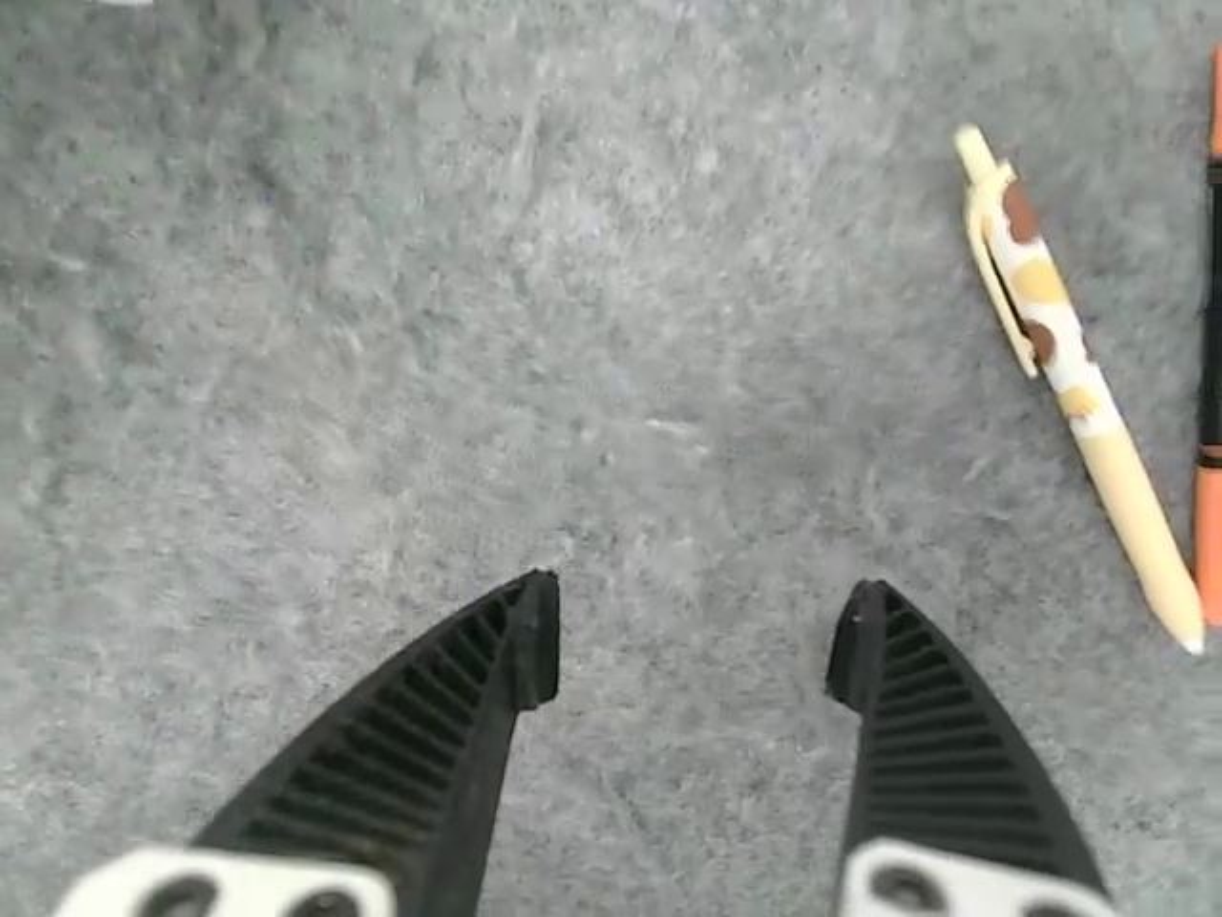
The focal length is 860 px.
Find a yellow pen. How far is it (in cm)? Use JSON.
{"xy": [1020, 276], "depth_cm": 19.6}
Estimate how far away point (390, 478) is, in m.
0.192
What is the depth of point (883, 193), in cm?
19.8
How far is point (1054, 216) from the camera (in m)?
0.205
